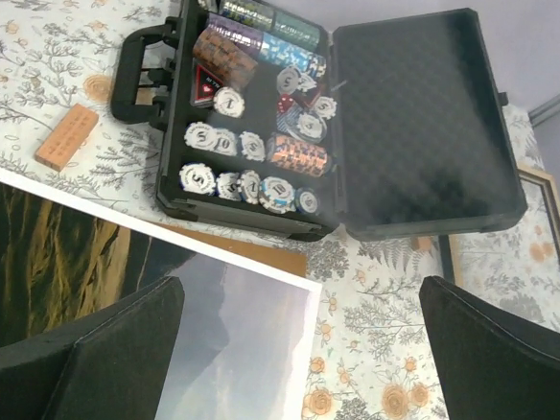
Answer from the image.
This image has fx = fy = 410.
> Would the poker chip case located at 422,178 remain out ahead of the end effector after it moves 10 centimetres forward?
yes
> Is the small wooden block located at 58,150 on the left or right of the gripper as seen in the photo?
left
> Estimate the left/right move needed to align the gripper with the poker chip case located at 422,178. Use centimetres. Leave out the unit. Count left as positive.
-14.2
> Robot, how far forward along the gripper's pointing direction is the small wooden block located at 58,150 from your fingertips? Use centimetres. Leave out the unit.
24.0
